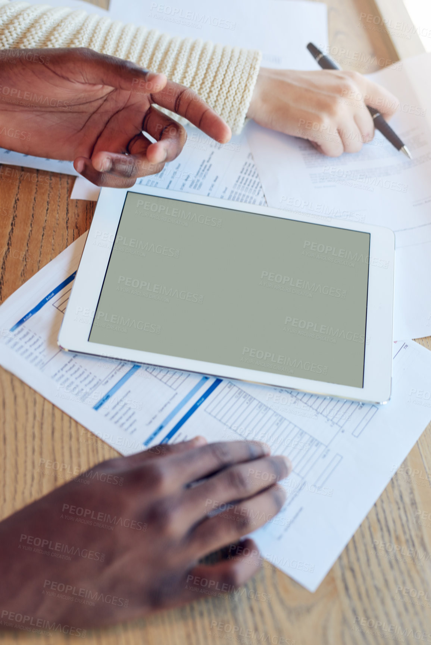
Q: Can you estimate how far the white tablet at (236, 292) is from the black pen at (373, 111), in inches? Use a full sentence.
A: The actual distance between the black pen at (373, 111) and the white tablet at (236, 292) is close to 8.9 in.
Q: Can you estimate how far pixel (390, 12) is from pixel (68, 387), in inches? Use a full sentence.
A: The actual distance between pixel (68, 387) and pixel (390, 12) is close to 18.4 in.
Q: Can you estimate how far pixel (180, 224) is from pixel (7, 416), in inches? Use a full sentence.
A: The actual distance between pixel (7, 416) and pixel (180, 224) is close to 7.3 in.
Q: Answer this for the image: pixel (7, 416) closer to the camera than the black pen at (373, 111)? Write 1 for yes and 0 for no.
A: 1
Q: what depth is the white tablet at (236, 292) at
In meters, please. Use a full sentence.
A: From where the picture was taken, the white tablet at (236, 292) is about 0.429 m away.
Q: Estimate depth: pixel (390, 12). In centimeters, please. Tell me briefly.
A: In camera coordinates, pixel (390, 12) has a depth of 57.6 cm.
